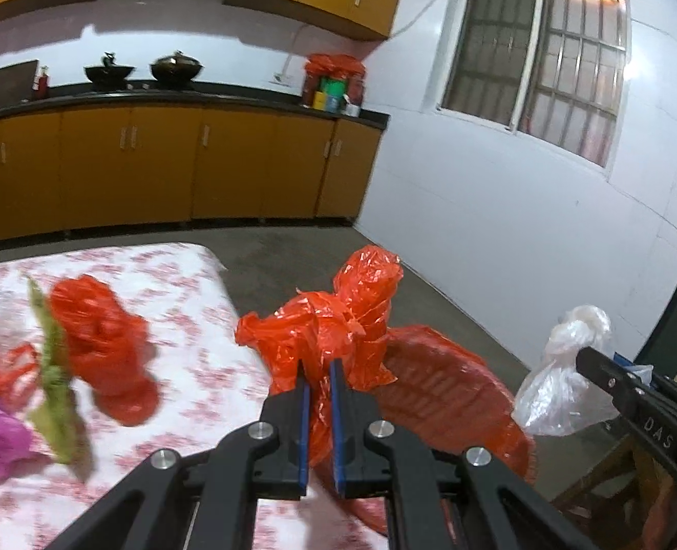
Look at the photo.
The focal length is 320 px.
> What distance is the point at (405, 478) from the camera at (inches)?
approximately 2.2 inches
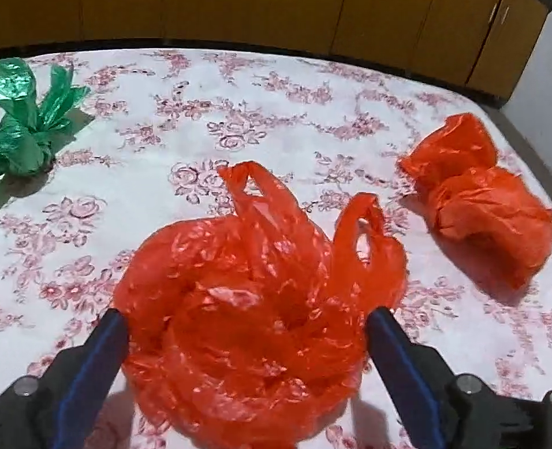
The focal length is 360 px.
> What distance is the point at (328, 194) from the camera at (inches)?
approximately 8.3 inches
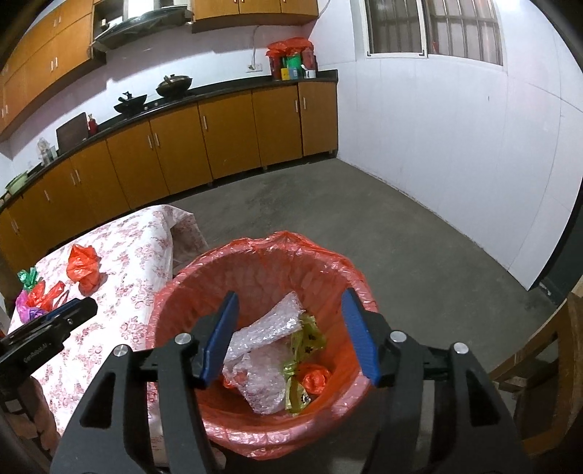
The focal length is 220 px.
> What distance is the point at (155, 334) from the camera at (inches)?
approximately 8.6 inches
